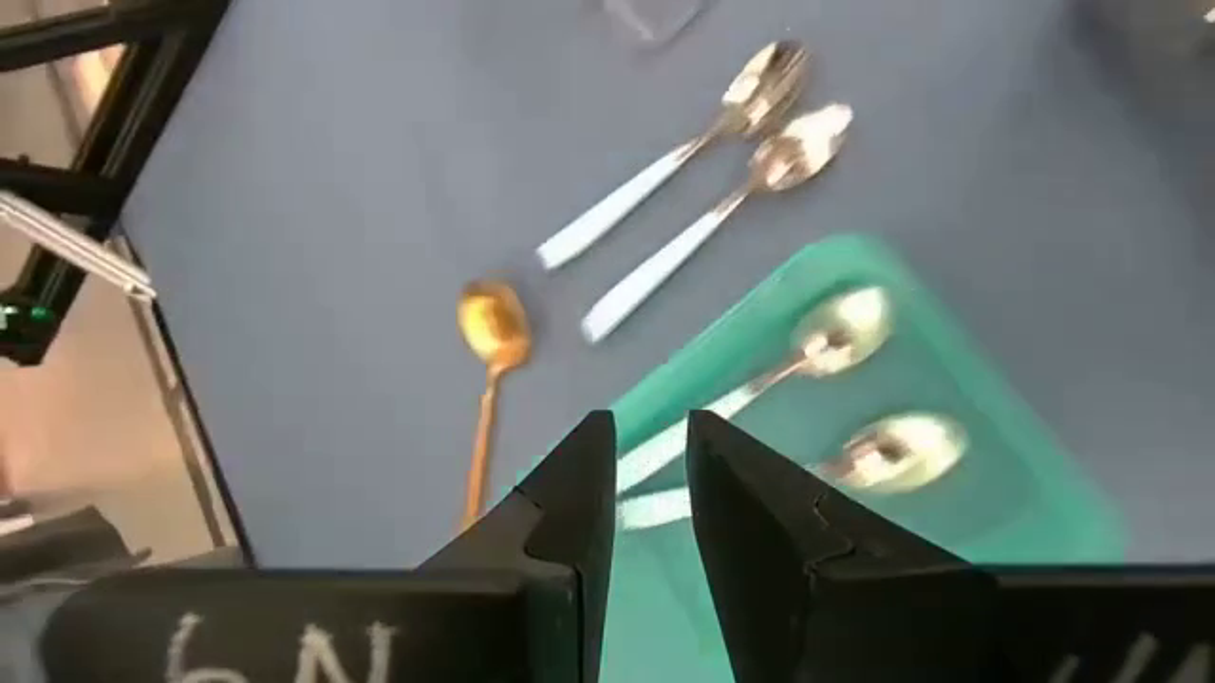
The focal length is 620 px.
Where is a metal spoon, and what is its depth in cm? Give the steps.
Pixel: (766, 88)
Edges: (573, 259), (805, 52)
Span in pixels = √((805 − 573)² + (259 − 52)²) = 311 px
Physical span ≈ 14.6 cm
Distance = focal length × physical span ÷ span in pixels = 620 × 14.6 ÷ 311 = 29.1 cm
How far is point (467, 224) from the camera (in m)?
0.371
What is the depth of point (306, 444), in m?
0.459
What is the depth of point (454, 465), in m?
0.382
